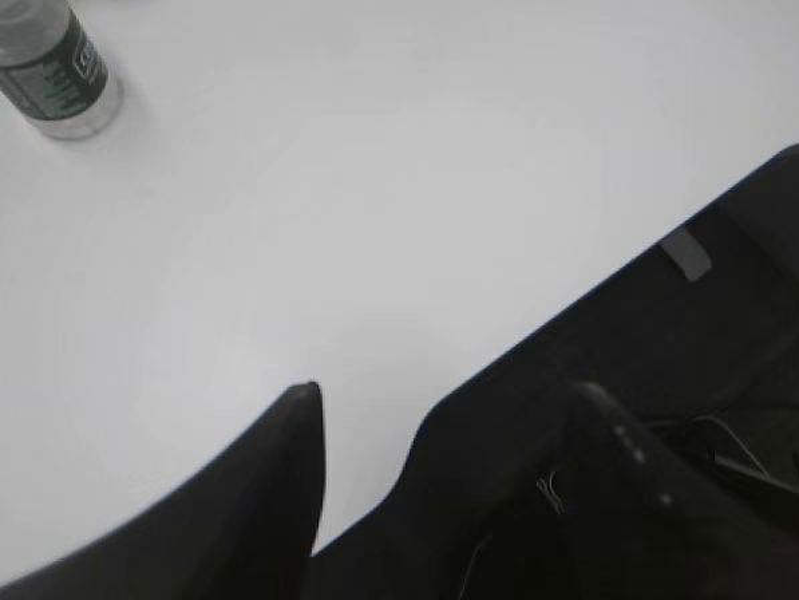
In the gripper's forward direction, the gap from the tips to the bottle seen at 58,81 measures 0.283 m.
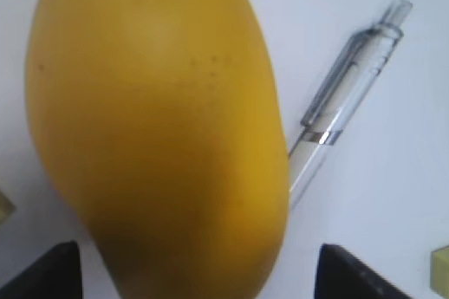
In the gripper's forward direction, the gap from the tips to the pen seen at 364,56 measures 0.052 m.
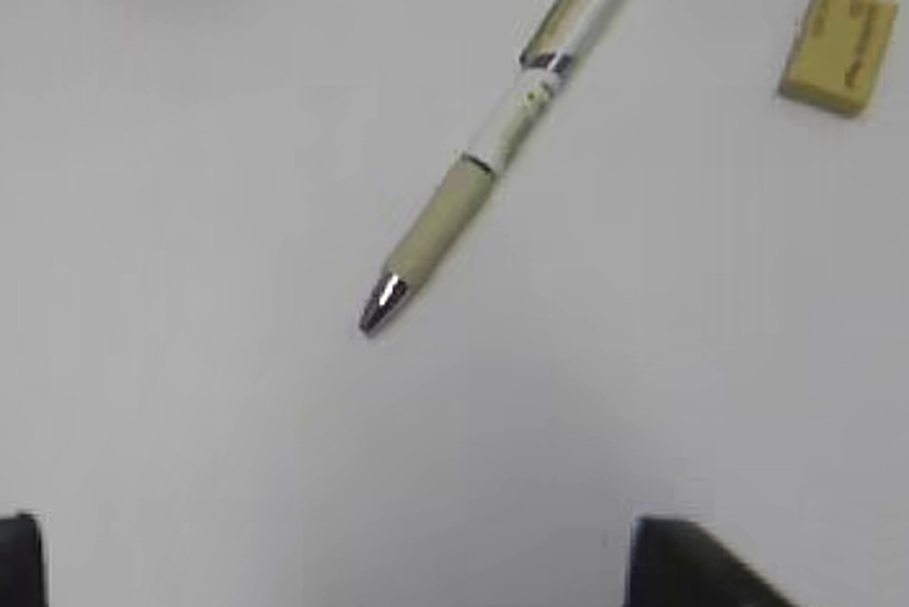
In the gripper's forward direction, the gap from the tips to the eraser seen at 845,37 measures 0.237 m.
